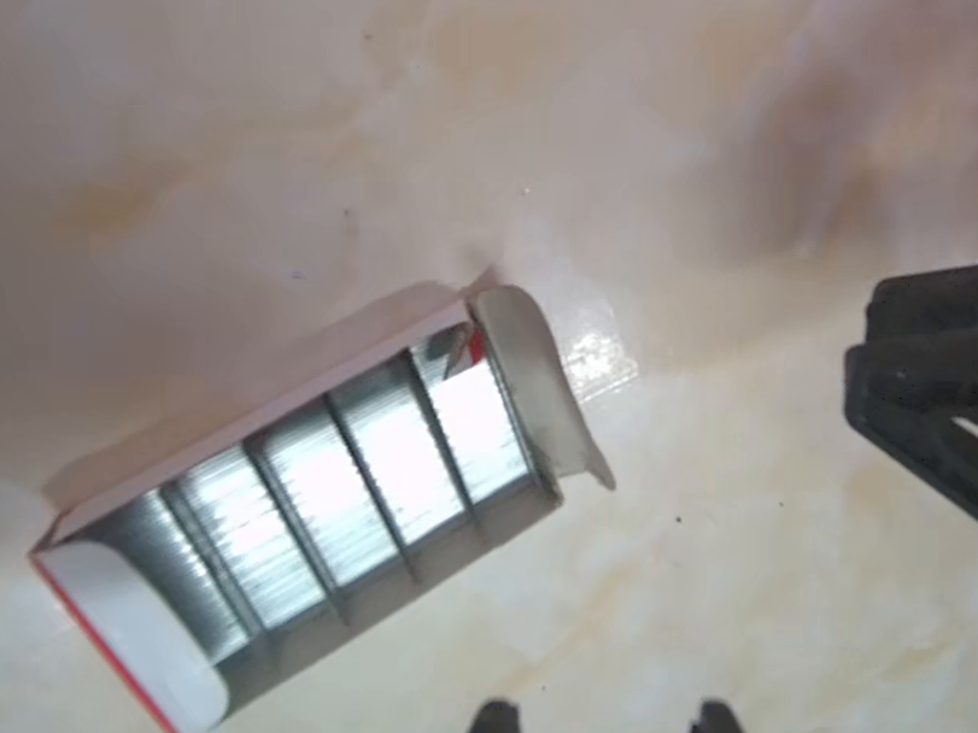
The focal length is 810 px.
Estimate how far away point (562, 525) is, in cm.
15.7
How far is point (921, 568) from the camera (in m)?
0.204
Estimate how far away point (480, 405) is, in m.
0.143
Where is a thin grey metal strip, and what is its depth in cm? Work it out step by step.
Location: (287, 511)
Opposite edges: (247, 440), (350, 622)
Apparent size = sqrt((350 - 247)^2 + (622 - 440)^2) = 209 px
True size ≈ 3.7 cm
Depth = focal length * true size / apparent size = 810 * 3.7 / 209 = 14.3 cm
